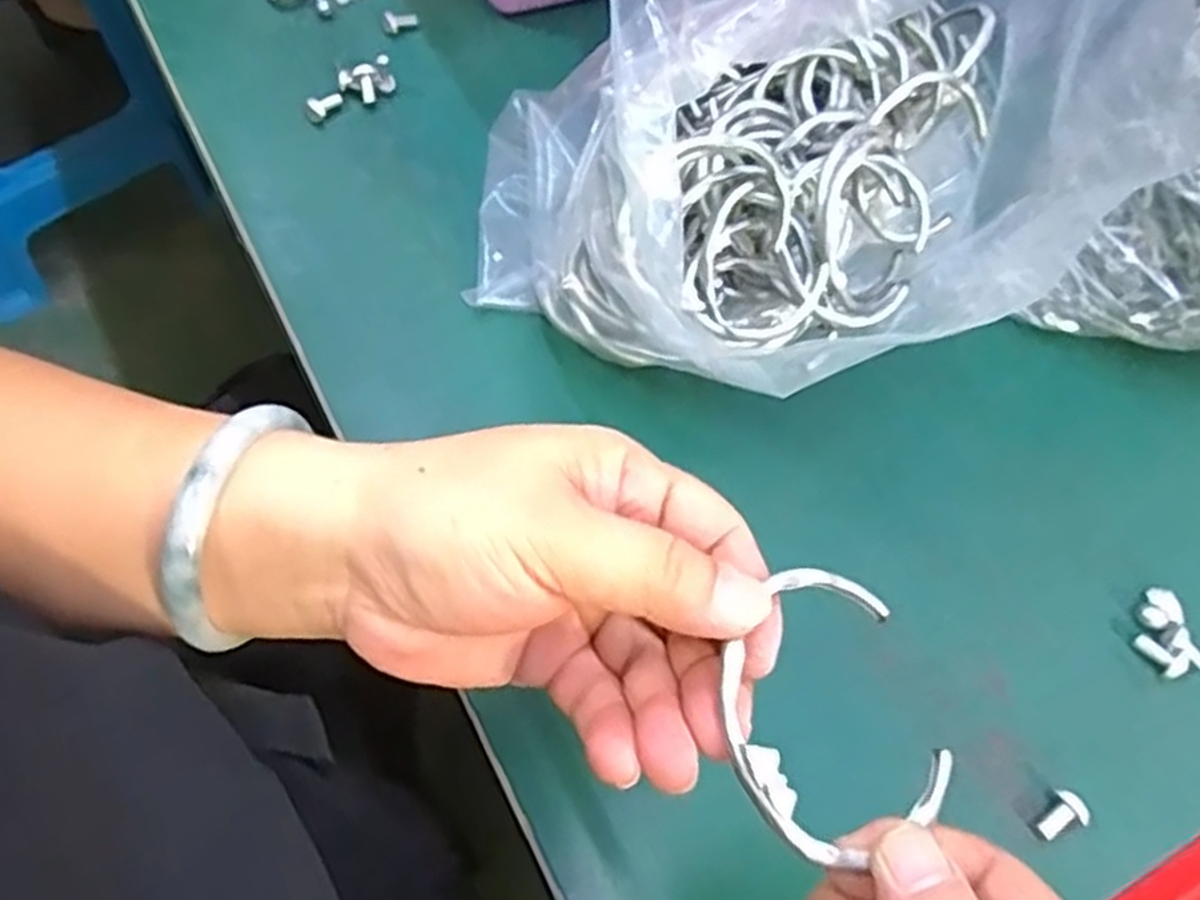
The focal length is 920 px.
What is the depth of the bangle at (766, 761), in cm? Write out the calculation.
Edge pixels: (806, 567), (921, 825)
True size ≈ 6.8 cm
Size in pixels = √((921 − 806)² + (825 − 567)²) = 282 px
Distance from the camera = focal length × true size / size in pixels = 920 × 6.8 / 282 = 22.2 cm
